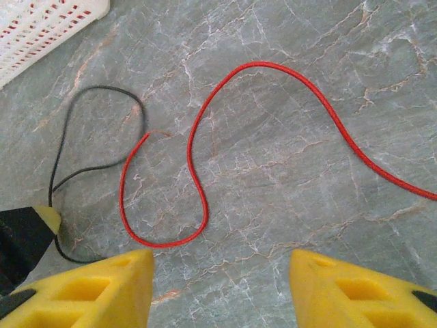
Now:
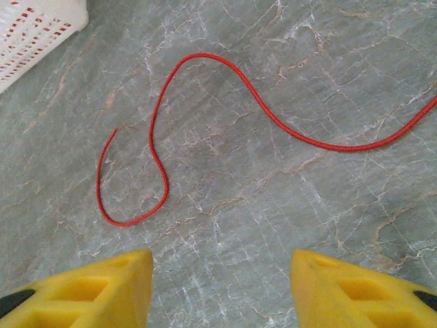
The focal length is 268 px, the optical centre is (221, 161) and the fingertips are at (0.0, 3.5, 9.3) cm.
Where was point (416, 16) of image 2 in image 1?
out of view
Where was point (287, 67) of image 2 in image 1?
[375, 90]
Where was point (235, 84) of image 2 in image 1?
[303, 104]
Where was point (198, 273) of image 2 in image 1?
[252, 324]
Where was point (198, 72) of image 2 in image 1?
[253, 84]
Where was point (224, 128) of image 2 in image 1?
[287, 156]
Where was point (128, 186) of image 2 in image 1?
[161, 210]
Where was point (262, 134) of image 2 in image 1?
[339, 169]
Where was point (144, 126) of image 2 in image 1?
[182, 141]
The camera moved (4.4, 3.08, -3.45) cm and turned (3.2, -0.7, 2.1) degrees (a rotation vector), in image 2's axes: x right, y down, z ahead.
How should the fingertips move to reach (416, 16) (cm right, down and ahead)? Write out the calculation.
Match in image 1: out of view, so can't triangulate
Depth by eye ≈ 15.6 cm
Right of the camera ≈ 11.5 cm
Down from the camera ≈ -8.5 cm
Offset = (right, down, depth) - fingertips = (11.5, -8.5, 15.6) - (0.0, 3.5, 9.3) = (11.5, -12.0, 6.3) cm
Would closing now pinch that exact spot? no
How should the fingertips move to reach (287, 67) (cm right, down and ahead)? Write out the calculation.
Match in image 1: (375, 90)
Lens distortion: small
Without the rotation = (375, 90) rotated by (-3.2, 0.7, -2.1) degrees = (375, 100)
Shift in x = 375 - 287 = 88 px
Pixels from centre = 375 - 221 = 154 px
Depth = (focal length · move right - pixels from centre · move ahead) / shift = (268 · 4.4 - 154 · (-3.45)) / 88 = (1179.2 - (-531.3)) / 88 = 1710.5 / 88 = 19.4 cm
Right of the camera = (x - centre x) · depth / focal length = (287 - 221) · 19.4 / 268 = 4.8 cm
Down from the camera = (y - centre y) · depth / focal length = (67 - 161) · 19.4 / 268 = -6.8 cm
Offset = (right, down, depth) - fingertips = (4.8, -6.8, 19.4) - (0.0, 3.5, 9.3) = (4.8, -10.3, 10.1) cm
Would closing now pinch that exact spot? no
